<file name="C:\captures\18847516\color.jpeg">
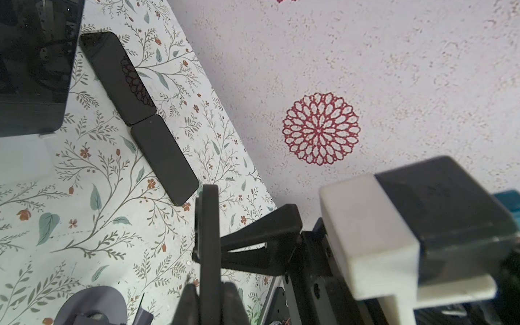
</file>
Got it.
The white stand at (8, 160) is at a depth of 212 millimetres.
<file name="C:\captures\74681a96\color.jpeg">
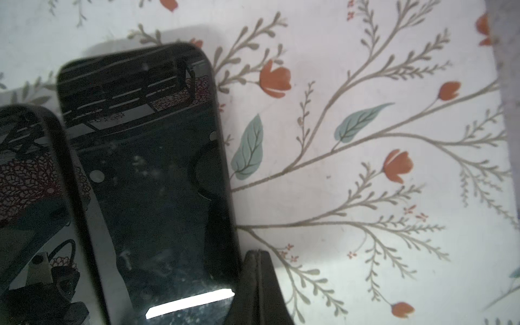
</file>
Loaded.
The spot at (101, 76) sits 79 millimetres from the camera.
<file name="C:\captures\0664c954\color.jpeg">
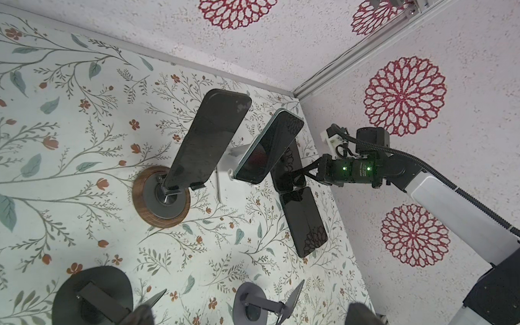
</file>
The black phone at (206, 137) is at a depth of 311 millimetres.
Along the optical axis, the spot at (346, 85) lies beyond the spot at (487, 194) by 210 millimetres.
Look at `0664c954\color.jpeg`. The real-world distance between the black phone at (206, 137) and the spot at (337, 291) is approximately 553 millimetres.
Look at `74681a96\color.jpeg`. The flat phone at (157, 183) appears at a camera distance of 85 millimetres.
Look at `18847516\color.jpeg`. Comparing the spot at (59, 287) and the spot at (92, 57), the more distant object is the spot at (92, 57).
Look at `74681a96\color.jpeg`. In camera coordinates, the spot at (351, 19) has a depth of 88 millimetres.
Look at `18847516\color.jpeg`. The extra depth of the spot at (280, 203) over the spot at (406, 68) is 231 millimetres.
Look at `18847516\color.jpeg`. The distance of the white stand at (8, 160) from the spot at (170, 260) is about 240 millimetres.
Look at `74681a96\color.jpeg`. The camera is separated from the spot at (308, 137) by 93 millimetres.
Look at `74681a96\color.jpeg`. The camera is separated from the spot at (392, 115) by 92 millimetres.
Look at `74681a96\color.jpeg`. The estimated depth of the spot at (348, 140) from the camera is 93 millimetres.
